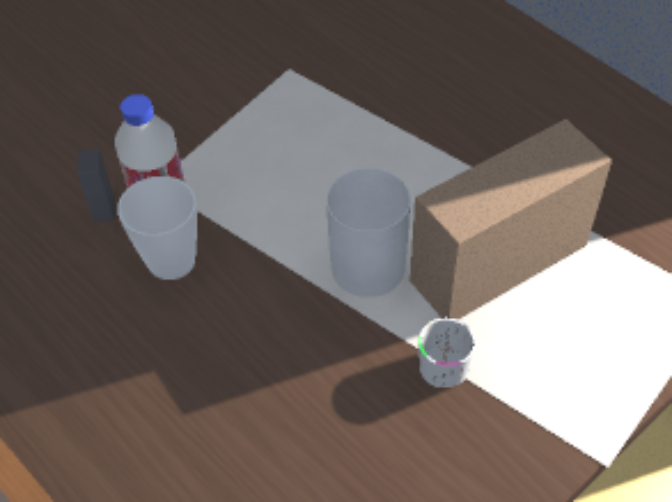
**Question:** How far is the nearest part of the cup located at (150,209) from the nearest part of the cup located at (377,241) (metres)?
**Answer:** 0.130

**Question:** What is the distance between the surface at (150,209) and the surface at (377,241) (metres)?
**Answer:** 0.249

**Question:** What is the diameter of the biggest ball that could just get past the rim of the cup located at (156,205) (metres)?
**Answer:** 0.072

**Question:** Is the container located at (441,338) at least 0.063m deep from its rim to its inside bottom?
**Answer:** No

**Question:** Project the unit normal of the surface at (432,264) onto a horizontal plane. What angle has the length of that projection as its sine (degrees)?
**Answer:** 90

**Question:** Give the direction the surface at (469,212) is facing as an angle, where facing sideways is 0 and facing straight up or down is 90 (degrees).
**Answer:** 90

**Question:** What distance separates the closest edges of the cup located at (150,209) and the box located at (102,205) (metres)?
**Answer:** 0.050

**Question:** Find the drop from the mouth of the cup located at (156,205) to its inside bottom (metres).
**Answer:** 0.082

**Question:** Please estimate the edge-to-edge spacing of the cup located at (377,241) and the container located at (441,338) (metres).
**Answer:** 0.077

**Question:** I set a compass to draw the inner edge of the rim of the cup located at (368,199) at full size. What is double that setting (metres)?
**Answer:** 0.078

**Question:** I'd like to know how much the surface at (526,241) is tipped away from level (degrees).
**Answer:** 90

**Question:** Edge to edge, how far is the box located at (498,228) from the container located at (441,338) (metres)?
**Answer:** 0.022

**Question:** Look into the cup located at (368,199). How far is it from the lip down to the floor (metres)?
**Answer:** 0.104

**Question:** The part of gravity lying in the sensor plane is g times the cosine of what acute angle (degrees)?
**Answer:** 52

